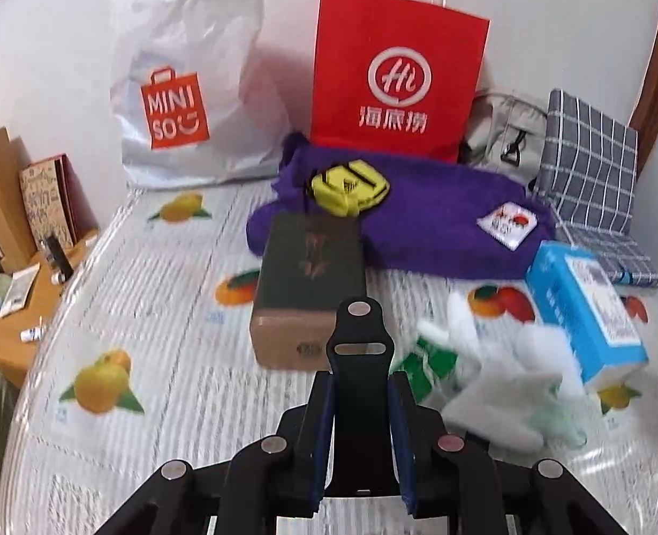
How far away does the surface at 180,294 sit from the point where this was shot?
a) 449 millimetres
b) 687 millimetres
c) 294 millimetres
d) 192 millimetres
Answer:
c
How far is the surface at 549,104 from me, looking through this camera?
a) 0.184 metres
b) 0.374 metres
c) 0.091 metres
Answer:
b
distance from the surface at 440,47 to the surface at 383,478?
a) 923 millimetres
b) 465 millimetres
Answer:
b
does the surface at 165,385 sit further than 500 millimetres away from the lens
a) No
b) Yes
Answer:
a
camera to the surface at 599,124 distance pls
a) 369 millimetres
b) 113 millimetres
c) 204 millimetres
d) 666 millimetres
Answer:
a
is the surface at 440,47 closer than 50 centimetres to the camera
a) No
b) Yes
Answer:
b
